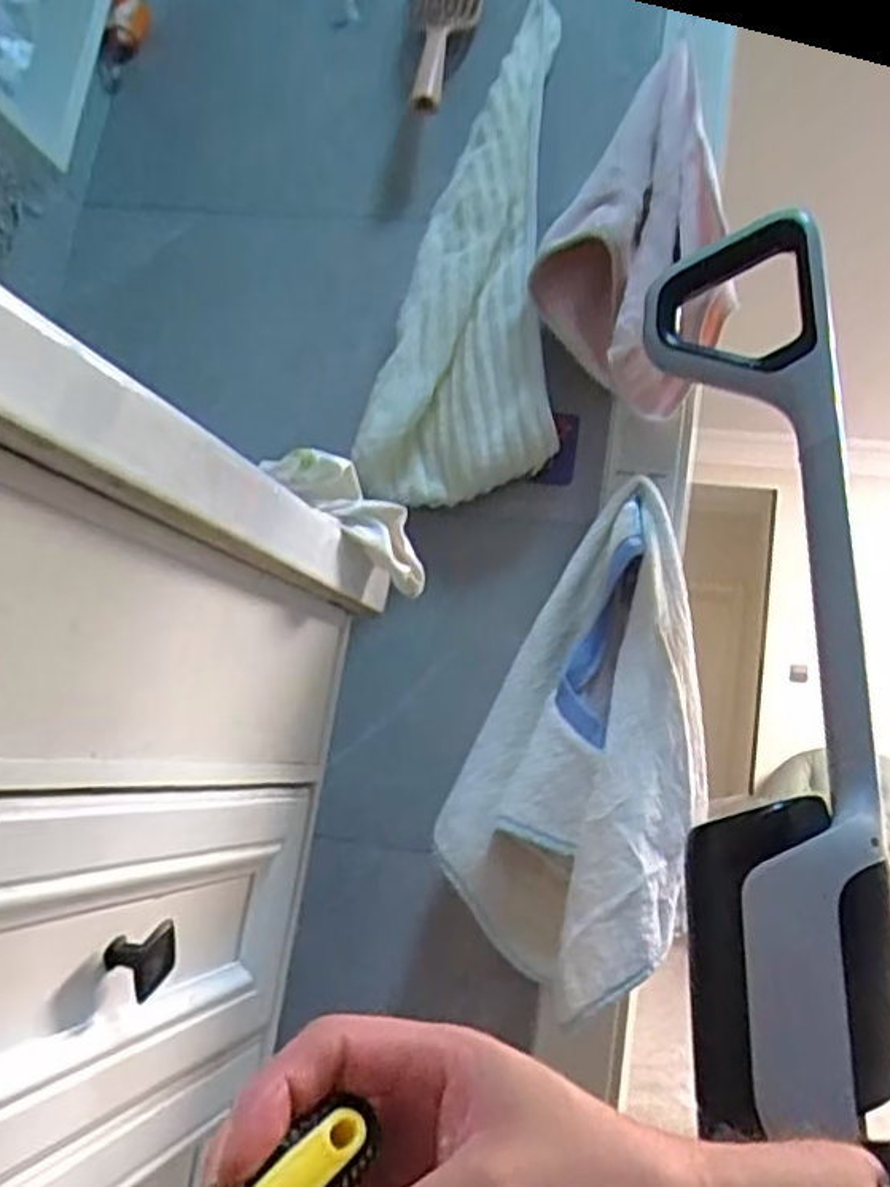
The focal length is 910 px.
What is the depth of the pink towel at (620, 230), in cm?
80.8
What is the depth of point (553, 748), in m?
0.683
